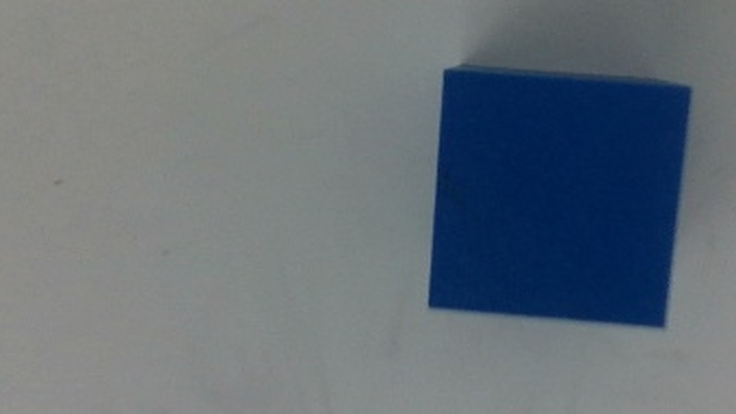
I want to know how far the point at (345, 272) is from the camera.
10.1 inches
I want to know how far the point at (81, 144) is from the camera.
10.3 inches
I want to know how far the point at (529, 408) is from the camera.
10.0 inches
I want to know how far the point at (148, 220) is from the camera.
10.3 inches
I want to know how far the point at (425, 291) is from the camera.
10.0 inches
